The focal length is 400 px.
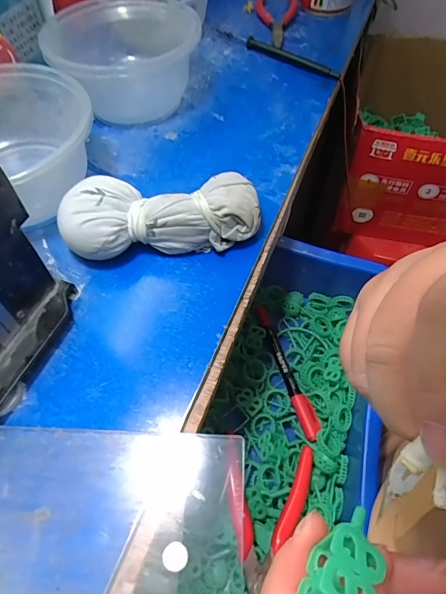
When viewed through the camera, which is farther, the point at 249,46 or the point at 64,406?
the point at 249,46

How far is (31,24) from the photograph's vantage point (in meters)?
0.359

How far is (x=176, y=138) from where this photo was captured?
36.2cm

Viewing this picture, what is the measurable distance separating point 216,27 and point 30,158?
283 mm

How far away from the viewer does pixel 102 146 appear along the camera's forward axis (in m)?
0.359

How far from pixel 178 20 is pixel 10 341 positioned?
1.074 feet

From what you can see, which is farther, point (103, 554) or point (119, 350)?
point (119, 350)

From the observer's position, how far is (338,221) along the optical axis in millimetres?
654

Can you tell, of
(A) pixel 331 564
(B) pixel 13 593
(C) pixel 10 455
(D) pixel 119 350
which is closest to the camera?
(A) pixel 331 564

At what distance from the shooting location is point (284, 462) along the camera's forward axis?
13.31 inches

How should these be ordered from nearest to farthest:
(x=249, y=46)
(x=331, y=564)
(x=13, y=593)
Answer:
(x=331, y=564) < (x=13, y=593) < (x=249, y=46)

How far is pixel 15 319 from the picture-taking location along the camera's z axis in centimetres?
23.4

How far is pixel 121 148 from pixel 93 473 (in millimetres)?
271

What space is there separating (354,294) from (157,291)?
0.722ft

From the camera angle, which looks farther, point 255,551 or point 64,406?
point 255,551

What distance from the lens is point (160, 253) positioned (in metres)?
0.287

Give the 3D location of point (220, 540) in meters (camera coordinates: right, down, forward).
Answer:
(-0.002, 0.186, 0.303)

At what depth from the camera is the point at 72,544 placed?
0.191m

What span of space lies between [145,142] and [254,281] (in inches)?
6.94

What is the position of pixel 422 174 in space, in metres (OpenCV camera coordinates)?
(0.268, -0.165, 0.534)

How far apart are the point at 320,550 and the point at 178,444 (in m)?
0.098

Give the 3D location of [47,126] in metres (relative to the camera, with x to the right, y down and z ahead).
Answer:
(-0.147, -0.143, 0.333)

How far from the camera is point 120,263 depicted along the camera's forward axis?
0.941ft
